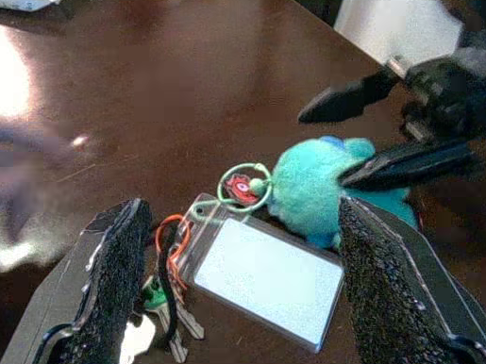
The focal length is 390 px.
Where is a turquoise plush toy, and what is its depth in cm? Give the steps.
Location: (302, 197)
Opposite edges: (304, 141), (329, 247)
Size in pixels = √((329 - 304)² + (247 - 141)²) = 109 px
Real size ≈ 7.0 cm
Distance = focal length · real size / size in pixels = 390 · 7.0 / 109 = 25.0 cm
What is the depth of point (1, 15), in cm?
44.8
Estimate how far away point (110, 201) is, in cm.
26.2
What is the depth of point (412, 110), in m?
0.246
